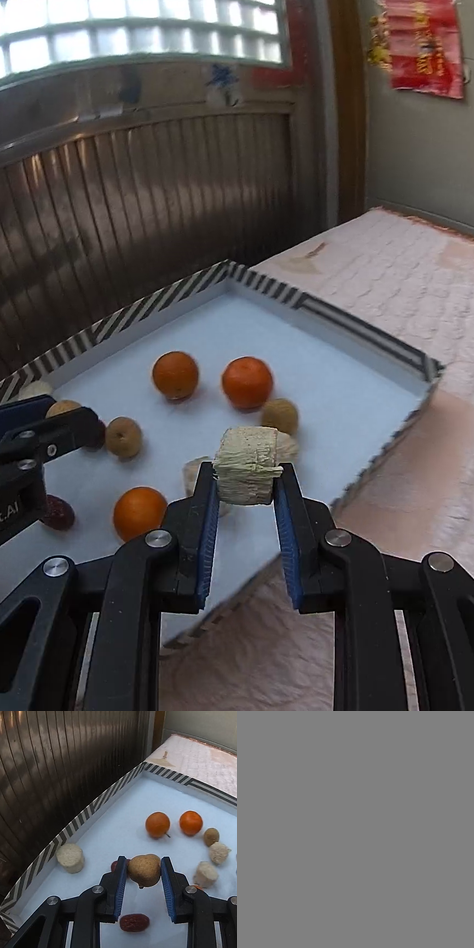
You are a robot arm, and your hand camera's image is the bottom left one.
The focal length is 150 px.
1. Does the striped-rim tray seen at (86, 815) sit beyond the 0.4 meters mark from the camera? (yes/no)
no
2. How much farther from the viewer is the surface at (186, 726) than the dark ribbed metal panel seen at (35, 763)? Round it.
Seen from the camera, the surface at (186, 726) lies further off than the dark ribbed metal panel seen at (35, 763) by about 0.35 meters.
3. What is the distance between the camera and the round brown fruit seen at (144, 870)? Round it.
Measured from the camera, the round brown fruit seen at (144, 870) is 0.11 meters away.
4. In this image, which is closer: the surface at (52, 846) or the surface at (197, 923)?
Between the surface at (52, 846) and the surface at (197, 923), the one more in the foreground is the surface at (197, 923).
